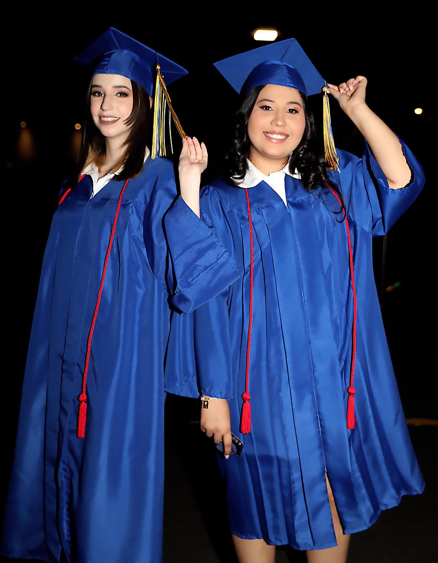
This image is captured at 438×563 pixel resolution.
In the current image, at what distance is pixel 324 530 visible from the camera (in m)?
1.52

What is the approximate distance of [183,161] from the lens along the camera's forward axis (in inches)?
58.9

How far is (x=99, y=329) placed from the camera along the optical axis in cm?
148

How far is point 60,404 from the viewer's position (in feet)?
5.03

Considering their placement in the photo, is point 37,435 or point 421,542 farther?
point 421,542

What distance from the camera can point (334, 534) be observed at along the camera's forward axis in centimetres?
152

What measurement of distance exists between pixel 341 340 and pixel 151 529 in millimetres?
761

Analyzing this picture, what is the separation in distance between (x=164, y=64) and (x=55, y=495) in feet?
4.36

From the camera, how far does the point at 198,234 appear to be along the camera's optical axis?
1.45 m

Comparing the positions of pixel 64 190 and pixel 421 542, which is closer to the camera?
pixel 64 190

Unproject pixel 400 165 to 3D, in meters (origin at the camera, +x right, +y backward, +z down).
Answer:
(0.52, -1.53, -0.33)

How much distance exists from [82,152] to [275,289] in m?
0.76

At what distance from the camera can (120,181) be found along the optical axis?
1.54 meters

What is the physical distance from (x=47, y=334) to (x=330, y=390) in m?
0.85

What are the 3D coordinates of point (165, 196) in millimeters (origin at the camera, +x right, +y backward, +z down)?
(-150, -1507, -241)

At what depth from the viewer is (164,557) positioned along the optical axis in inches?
83.8

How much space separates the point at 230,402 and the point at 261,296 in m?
0.33

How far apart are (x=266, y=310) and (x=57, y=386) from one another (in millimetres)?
646

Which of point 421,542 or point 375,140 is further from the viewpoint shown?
point 421,542

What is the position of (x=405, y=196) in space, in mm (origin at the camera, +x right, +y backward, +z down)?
(543, -1555, -248)

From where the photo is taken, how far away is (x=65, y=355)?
4.97 ft
